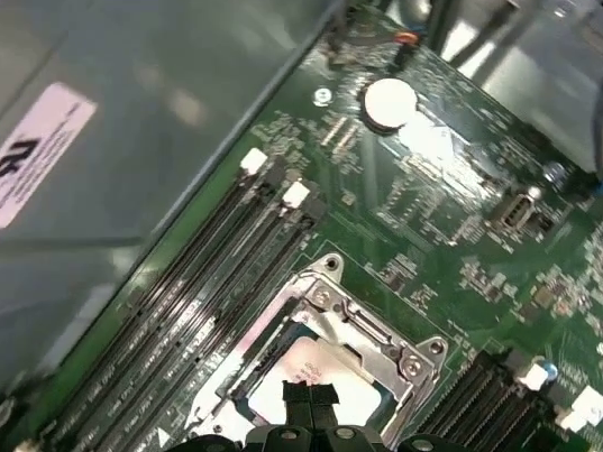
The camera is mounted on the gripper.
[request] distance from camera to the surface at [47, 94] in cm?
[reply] The surface at [47, 94] is at a depth of 7.0 cm.
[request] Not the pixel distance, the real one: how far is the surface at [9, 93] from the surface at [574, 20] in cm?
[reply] The distance from the surface at [9, 93] to the surface at [574, 20] is 22.7 cm.
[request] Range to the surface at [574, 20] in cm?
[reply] The estimated depth of the surface at [574, 20] from the camera is 20.2 cm.
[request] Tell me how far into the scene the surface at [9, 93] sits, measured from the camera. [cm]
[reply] The z-distance from the camera to the surface at [9, 93] is 6.3 cm.
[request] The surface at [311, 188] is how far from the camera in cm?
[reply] The z-distance from the camera to the surface at [311, 188] is 17.6 cm.
